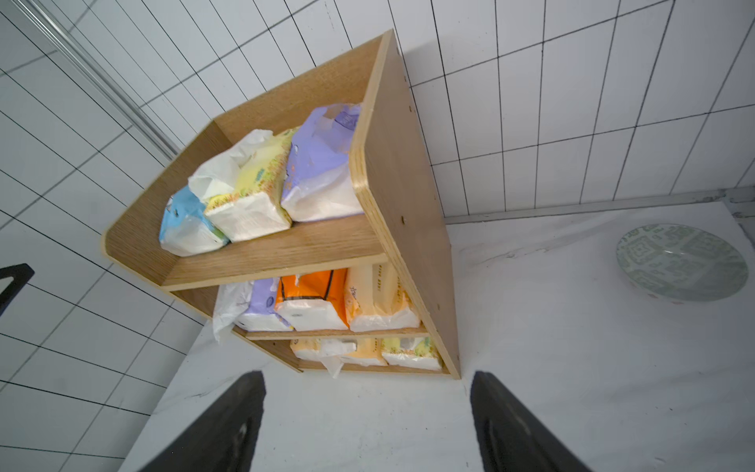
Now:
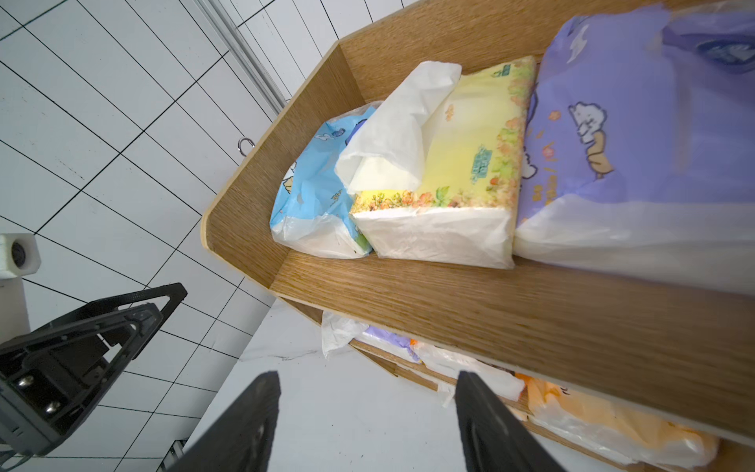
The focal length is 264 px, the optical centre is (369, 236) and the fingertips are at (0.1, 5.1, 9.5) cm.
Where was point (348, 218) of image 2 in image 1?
[204, 218]
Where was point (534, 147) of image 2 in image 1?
[289, 166]
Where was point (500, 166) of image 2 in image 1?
[266, 175]
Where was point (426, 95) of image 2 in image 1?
[247, 147]
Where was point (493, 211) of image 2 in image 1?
[260, 194]
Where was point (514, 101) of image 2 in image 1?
[282, 147]
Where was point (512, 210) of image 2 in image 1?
[270, 193]
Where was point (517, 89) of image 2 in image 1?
[286, 141]
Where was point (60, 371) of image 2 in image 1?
out of view
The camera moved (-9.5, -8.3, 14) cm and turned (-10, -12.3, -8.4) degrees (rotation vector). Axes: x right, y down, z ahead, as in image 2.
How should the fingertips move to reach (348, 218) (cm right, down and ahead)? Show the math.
Same point in image 1: (204, 218)
Lens distortion: small
Without the rotation = (204, 218) rotated by (10, 12.3, 8.4) degrees = (278, 156)
Shift in x = 278 - 348 = -70 px
Pixels from centre = 278 - 369 = -91 px
Depth = (focal length · move right - pixels from centre · move ahead) / shift = (264 · (-9.5) - (-91) · 14) / (-70) = (-2508 - (-1274)) / (-70) = -1234 / (-70) = 17.6 cm
Right of the camera = (x - centre x) · depth / focal length = (348 - 369) · 17.6 / 264 = -1.4 cm
Down from the camera = (y - centre y) · depth / focal length = (218 - 236) · 17.6 / 264 = -1.2 cm
Offset = (right, down, depth) - fingertips = (-1.4, -1.2, 17.6) - (0.1, 5.1, 9.5) = (-1.5, -6.3, 8.1) cm
Between the fingers? no
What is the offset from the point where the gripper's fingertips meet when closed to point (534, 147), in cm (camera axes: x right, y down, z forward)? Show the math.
Same point in image 1: (289, 166)
Lens distortion: small
Without the rotation = (289, 166) rotated by (10, 12.3, 8.4) degrees = (359, 110)
Shift in x = 359 - 534 = -175 px
Pixels from centre = 359 - 369 = -10 px
Depth = (focal length · move right - pixels from centre · move ahead) / shift = (264 · (-9.5) - (-10) · 14) / (-175) = (-2508 - (-140)) / (-175) = -2368 / (-175) = 13.5 cm
Right of the camera ≈ 8.5 cm
Down from the camera ≈ -4.2 cm
Offset = (right, down, depth) - fingertips = (8.5, -4.2, 13.5) - (0.1, 5.1, 9.5) = (8.4, -9.3, 4.0) cm
Between the fingers? no
